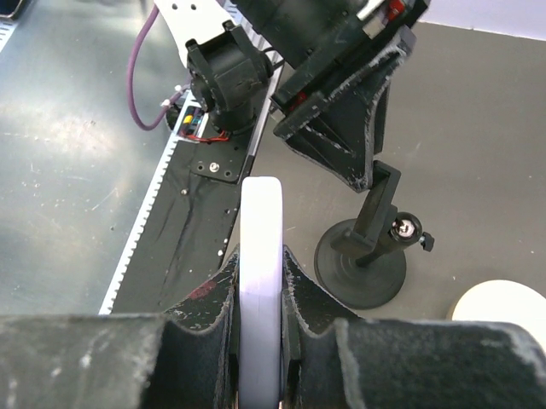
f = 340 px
Input: How far is it from the spot at pixel x=486, y=348 over to the spot at pixel x=220, y=203 in mm? Answer in JSON.
Output: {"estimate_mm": 431}
Input: Could you work out the distance between the spot at pixel x=374, y=49 and the spot at pixel x=368, y=31 in mm? Answer in JSON.
Output: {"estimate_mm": 17}
Input: what is distance between the spot at pixel x=237, y=283 and the spot at pixel x=444, y=29
In mm, please. Answer in JSON.
Output: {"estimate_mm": 608}
